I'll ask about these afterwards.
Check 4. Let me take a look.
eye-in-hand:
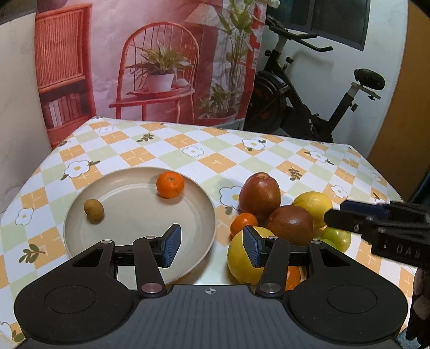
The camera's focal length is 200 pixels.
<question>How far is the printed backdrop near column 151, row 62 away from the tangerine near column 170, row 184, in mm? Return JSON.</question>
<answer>{"answer_mm": 707}</answer>
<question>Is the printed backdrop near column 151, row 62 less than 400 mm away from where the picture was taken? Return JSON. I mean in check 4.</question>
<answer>{"answer": false}</answer>
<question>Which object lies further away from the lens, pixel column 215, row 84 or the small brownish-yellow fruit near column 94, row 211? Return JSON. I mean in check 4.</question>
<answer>{"answer": "pixel column 215, row 84"}</answer>
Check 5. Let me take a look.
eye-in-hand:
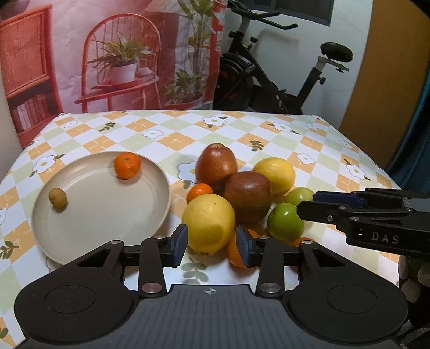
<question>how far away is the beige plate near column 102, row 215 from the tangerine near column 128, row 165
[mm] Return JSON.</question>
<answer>{"answer_mm": 77}</answer>
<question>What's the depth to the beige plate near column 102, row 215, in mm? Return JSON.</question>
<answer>{"answer_mm": 227}</answer>
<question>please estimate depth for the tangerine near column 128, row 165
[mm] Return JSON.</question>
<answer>{"answer_mm": 264}</answer>
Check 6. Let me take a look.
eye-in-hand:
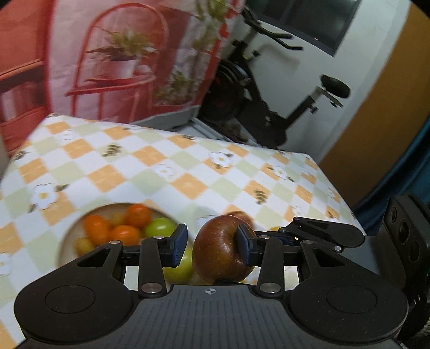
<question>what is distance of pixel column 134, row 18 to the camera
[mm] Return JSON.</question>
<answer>{"answer_mm": 528}</answer>
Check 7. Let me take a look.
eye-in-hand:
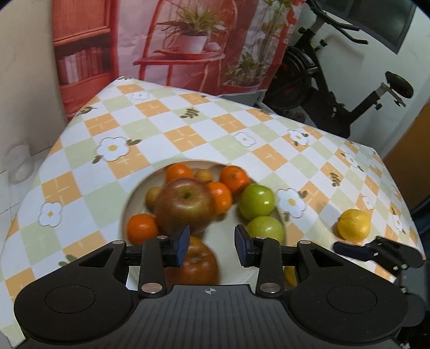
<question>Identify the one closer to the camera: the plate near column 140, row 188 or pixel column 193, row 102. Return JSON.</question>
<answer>{"answer": "plate near column 140, row 188"}</answer>
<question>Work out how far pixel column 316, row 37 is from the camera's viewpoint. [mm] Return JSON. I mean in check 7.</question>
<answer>{"answer_mm": 934}</answer>
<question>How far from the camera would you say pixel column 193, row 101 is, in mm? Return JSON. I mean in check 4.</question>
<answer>{"answer_mm": 1014}</answer>
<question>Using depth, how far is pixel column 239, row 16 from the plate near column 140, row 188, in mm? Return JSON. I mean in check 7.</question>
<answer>{"answer_mm": 909}</answer>
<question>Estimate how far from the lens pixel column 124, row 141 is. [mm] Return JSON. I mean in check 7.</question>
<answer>{"answer_mm": 302}</answer>
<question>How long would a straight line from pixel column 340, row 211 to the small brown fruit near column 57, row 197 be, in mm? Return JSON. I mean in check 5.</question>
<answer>{"answer_mm": 316}</answer>
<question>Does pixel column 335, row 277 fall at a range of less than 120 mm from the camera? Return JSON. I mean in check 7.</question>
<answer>{"answer": true}</answer>
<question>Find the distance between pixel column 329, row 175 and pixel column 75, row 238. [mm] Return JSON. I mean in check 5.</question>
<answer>{"answer_mm": 436}</answer>
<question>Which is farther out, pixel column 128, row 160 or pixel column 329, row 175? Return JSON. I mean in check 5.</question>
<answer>{"answer": "pixel column 329, row 175"}</answer>
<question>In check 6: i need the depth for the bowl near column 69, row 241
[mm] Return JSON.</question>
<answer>{"answer_mm": 206}</answer>
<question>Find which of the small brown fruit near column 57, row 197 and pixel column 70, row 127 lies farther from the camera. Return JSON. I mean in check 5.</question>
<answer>{"answer": "pixel column 70, row 127"}</answer>
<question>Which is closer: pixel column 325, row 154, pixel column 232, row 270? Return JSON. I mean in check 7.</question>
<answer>{"answer": "pixel column 232, row 270"}</answer>
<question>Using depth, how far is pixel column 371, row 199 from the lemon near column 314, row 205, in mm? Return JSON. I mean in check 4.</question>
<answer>{"answer_mm": 245}</answer>
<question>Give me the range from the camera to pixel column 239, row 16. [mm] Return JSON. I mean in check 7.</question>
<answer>{"answer_mm": 679}</answer>
